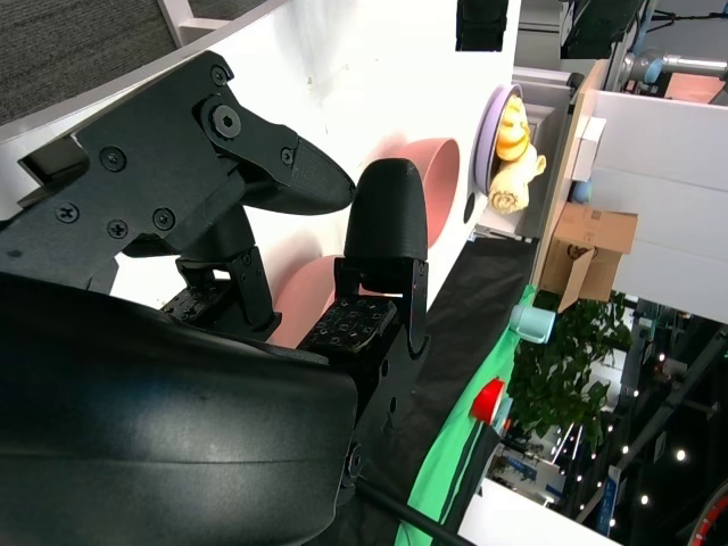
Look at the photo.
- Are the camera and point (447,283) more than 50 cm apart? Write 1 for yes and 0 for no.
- 1
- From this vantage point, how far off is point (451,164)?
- The camera is 47.1 cm from point (451,164).
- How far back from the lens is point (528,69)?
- 184.2 cm, roughly.
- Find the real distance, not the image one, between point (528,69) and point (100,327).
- roughly 210.0 cm
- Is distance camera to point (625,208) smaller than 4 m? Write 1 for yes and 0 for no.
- 1
